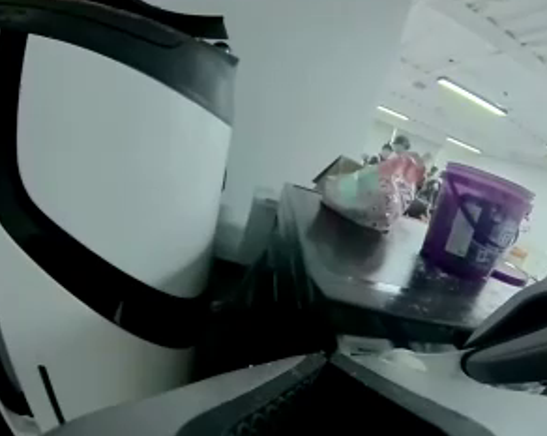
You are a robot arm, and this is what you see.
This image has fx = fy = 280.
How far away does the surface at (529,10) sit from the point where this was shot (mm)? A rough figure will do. 1353 mm
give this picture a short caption purple bucket and plastic bag on a shiny table
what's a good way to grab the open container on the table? grip its rim or sides, keep it upright
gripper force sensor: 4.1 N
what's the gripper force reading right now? the gripper force sensor reads 4.1 N.
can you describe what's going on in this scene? a purple bucket and a crinkly, patterned plastic bag sit on a shiny tabletop in a bright indoor room. large white and black parts fill the left side and bottom of the view, and there are strip lights on the ceiling.
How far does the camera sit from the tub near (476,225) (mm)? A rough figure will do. 360 mm
